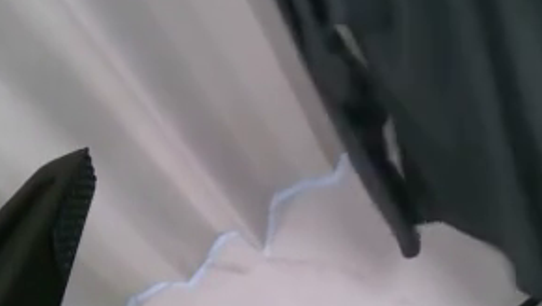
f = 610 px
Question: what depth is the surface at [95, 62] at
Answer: Around 100 cm.

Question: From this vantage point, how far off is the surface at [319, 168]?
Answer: Around 140 cm.

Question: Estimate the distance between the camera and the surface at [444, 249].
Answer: Around 121 cm.

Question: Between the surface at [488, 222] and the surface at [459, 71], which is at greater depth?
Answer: The surface at [488, 222].

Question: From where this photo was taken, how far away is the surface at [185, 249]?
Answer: Around 135 cm.

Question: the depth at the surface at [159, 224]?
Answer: Around 127 cm.

